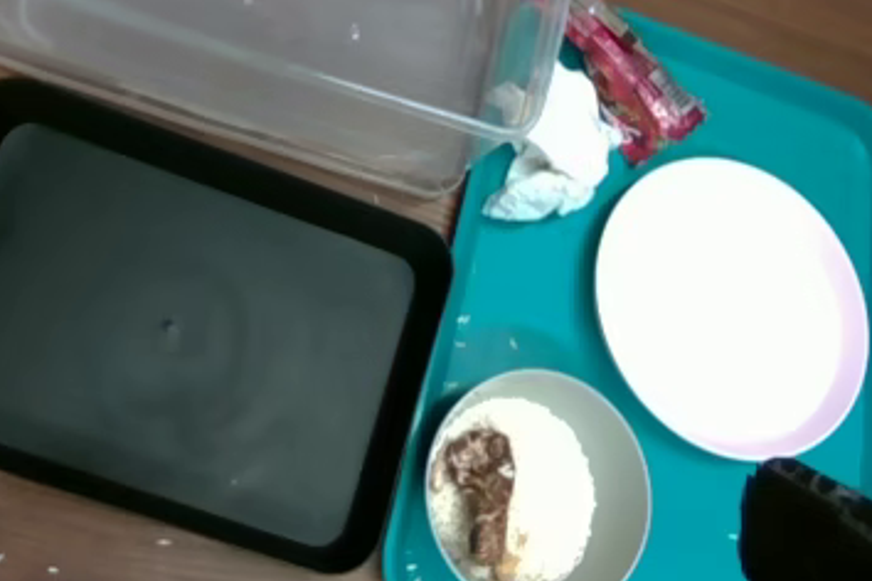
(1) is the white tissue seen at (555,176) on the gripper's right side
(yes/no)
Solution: Yes.
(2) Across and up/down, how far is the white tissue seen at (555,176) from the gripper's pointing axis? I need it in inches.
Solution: Move 4.5 in right and 4.7 in down.
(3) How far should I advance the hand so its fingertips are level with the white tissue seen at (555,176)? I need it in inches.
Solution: About 14.4 in along the axis.
